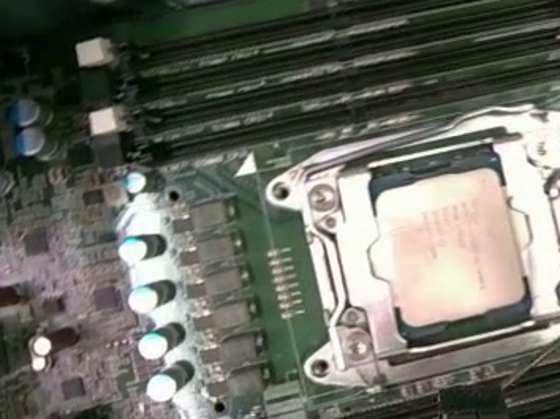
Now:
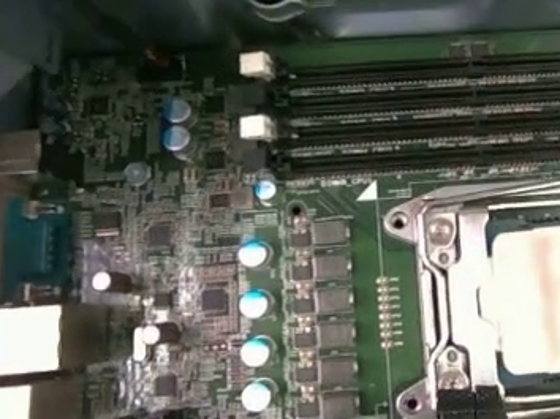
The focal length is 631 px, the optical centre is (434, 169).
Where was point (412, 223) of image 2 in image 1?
[294, 192]
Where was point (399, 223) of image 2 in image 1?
[282, 193]
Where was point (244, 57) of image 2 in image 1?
[80, 47]
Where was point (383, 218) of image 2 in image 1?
[265, 191]
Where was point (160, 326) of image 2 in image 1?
[53, 334]
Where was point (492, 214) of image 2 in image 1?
[375, 171]
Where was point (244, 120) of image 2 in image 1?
[93, 116]
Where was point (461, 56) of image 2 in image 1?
[324, 7]
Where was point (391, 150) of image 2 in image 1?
[263, 120]
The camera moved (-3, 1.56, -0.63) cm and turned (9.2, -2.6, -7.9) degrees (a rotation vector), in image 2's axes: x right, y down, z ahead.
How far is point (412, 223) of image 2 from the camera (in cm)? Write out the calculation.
In image 1: (294, 192)
Lens distortion: small
With the camera's turn undone = (294, 192) rotated by (-9.2, 2.6, 7.9) degrees = (313, 276)
Disparity in x = 313 - 412 = -99 px
Pixels from centre = 313 - 434 = -121 px
Depth = (focal length · move right - pixels from centre · move ahead) / disparity = (631 · (-3) - (-121) · (-0.63)) / (-99) = (-1893 - 76.23) / (-99) = -1969.23 / (-99) = 19.9 cm
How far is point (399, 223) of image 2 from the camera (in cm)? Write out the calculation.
In image 1: (282, 193)
Lens distortion: small
With the camera's turn undone = (282, 193) rotated by (-9.2, 2.6, 7.9) degrees = (301, 275)
Disparity in x = 301 - 399 = -98 px
Pixels from centre = 301 - 434 = -133 px
Depth = (focal length · move right - pixels from centre · move ahead) / disparity = (631 · (-3) - (-133) · (-0.63)) / (-98) = (-1893 - 83.79) / (-98) = -1976.79 / (-98) = 20.2 cm
